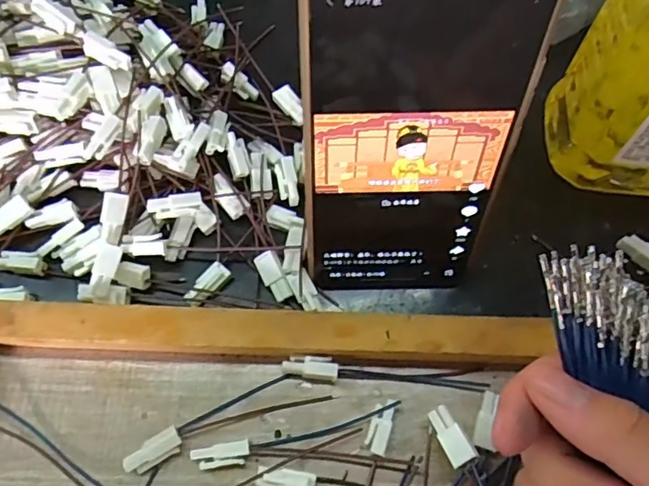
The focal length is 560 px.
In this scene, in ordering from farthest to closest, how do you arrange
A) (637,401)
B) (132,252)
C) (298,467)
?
(132,252) > (298,467) > (637,401)

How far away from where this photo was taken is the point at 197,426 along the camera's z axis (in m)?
0.253

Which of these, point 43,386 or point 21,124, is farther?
point 21,124

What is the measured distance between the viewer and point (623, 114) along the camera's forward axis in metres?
0.257

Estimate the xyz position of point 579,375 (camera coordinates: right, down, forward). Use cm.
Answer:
(8.4, 4.3, 18.3)

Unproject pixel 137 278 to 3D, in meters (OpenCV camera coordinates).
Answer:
(-0.092, 0.018, 0.275)

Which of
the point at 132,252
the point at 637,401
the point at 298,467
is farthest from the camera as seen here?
the point at 132,252

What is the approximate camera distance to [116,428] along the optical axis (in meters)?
0.253

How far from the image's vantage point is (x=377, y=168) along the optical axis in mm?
218

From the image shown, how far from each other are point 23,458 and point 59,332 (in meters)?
0.057

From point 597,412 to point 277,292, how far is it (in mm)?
155

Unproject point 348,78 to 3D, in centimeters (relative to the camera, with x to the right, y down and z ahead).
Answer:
(1.6, -11.0, 37.4)

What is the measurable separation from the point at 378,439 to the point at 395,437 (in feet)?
0.048

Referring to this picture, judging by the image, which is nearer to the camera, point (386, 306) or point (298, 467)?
point (298, 467)

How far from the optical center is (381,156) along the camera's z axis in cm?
21.3

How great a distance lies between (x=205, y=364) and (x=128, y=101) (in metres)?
0.141

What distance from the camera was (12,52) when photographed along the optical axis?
11.70 inches

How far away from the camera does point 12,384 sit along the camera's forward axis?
26.0 centimetres

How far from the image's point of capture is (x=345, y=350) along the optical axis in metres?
0.249

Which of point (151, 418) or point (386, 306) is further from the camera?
point (386, 306)

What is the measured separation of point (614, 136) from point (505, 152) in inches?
3.55

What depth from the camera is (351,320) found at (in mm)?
254

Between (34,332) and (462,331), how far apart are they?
0.639 ft
